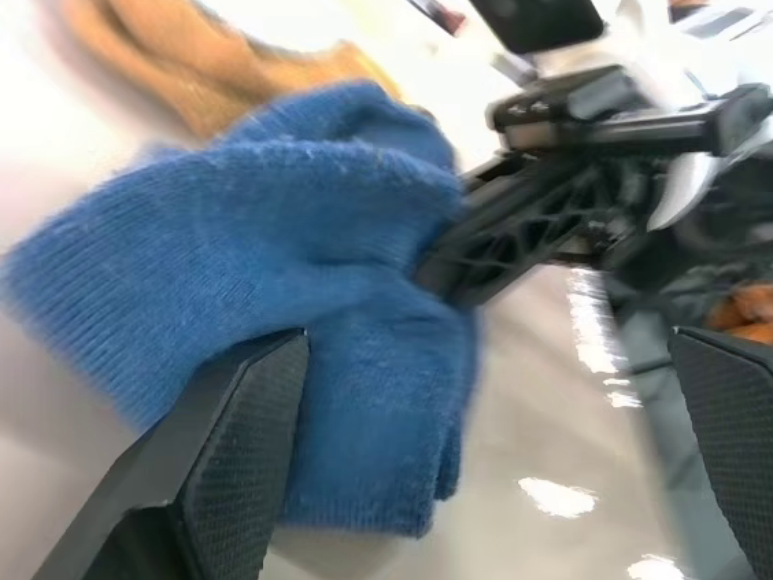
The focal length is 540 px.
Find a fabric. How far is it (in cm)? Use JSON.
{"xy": [299, 222], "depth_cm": 9.6}
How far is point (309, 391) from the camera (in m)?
0.103
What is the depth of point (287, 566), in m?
0.089
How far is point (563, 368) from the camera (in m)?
0.199
